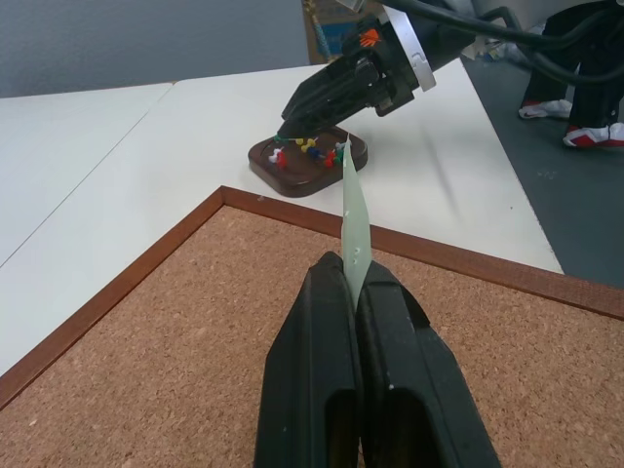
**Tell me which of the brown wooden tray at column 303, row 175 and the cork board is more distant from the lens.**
The brown wooden tray.

